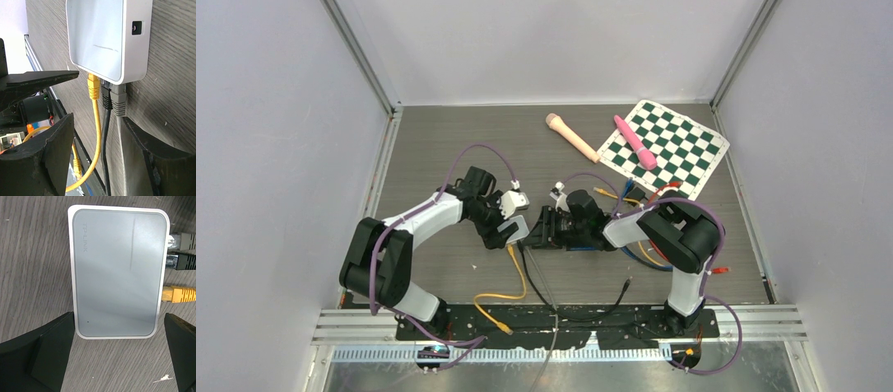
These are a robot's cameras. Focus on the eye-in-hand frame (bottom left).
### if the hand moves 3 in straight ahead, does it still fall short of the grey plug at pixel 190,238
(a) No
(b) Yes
a

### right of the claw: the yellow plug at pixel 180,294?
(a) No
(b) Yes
b

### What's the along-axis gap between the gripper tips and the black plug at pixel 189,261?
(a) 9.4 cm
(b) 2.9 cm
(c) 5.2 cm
b

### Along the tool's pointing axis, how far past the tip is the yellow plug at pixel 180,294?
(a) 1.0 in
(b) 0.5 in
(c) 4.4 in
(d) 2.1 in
b

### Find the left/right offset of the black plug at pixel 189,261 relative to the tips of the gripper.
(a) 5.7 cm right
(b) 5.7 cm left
a

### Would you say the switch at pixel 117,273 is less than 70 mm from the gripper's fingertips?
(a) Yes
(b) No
a

